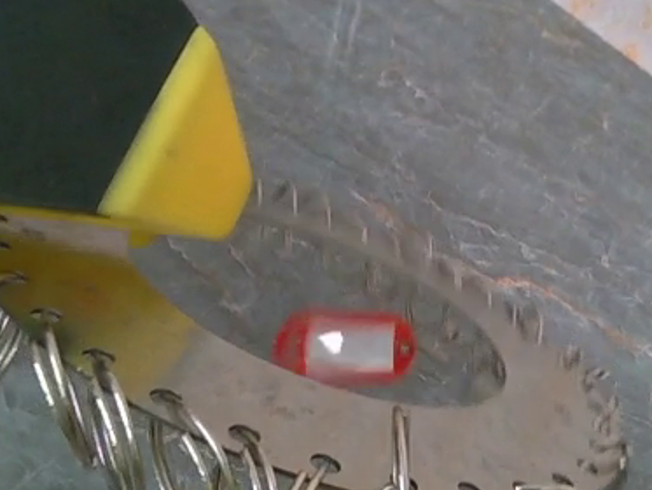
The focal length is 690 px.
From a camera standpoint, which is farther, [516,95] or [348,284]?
[516,95]

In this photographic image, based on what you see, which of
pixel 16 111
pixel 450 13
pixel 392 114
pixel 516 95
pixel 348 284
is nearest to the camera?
pixel 16 111

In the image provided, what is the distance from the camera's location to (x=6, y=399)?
0.27 m

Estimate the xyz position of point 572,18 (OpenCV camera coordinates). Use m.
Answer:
(0.214, -0.197, 0.581)

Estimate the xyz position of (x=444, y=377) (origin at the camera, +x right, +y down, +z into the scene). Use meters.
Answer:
(0.054, 0.060, 0.302)

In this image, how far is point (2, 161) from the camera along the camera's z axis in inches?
3.96

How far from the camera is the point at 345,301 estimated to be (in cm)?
32.4

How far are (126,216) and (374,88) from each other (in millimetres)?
362

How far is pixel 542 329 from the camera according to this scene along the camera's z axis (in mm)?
330

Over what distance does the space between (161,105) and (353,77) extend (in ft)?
1.18

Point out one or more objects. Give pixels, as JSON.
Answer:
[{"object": "red tag", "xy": [346, 347]}]

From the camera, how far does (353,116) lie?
0.43 m

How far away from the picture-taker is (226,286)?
0.32 meters

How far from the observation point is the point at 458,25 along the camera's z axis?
534 millimetres

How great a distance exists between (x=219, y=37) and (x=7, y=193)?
1.256 ft

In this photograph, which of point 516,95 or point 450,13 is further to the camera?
point 450,13

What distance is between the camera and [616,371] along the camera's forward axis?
0.32 m

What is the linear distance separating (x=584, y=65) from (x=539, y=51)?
38 millimetres
